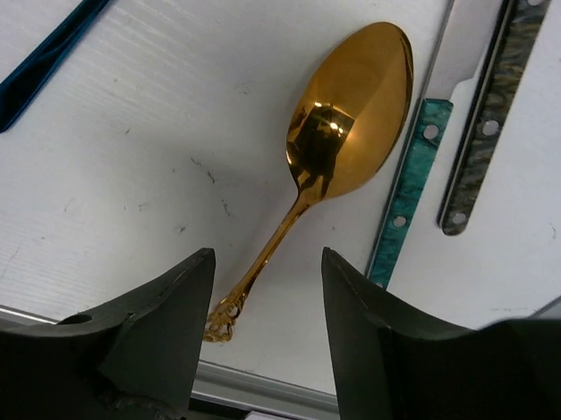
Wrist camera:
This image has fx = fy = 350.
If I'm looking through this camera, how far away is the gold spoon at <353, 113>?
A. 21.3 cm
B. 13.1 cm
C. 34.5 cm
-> B.
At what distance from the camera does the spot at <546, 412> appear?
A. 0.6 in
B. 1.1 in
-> B.
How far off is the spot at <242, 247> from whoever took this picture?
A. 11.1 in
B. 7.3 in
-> B.
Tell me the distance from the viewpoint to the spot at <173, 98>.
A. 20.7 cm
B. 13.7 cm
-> B.
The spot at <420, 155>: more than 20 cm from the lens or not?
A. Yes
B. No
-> B.
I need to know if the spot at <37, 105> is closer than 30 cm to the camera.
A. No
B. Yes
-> B.
